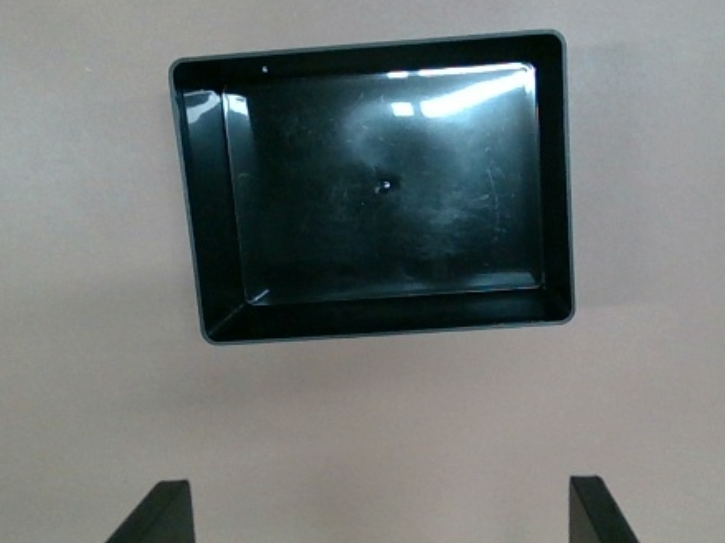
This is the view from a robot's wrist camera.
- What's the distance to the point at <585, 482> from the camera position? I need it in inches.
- approx. 5.5 in
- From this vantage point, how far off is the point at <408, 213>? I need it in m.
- approx. 0.632 m
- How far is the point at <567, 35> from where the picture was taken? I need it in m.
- approx. 0.580 m
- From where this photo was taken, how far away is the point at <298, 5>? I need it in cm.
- approx. 60.9 cm
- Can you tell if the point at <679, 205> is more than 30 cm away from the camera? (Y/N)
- Y
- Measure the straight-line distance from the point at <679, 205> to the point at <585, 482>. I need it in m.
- approx. 0.535 m
